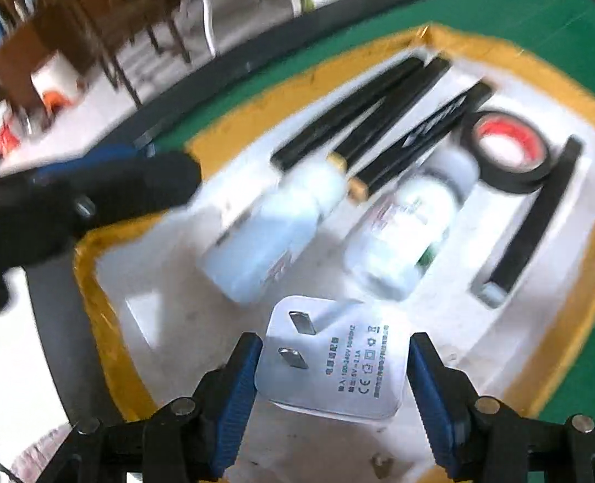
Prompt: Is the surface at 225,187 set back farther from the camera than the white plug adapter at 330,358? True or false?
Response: true

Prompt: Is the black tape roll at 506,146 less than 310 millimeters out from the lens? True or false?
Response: true

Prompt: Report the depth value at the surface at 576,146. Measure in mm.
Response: 158 millimeters

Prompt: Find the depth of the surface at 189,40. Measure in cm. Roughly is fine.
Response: 176 centimeters

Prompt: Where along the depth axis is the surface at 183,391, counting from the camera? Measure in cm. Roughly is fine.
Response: 15 centimeters

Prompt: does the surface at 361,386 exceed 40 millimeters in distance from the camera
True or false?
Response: true

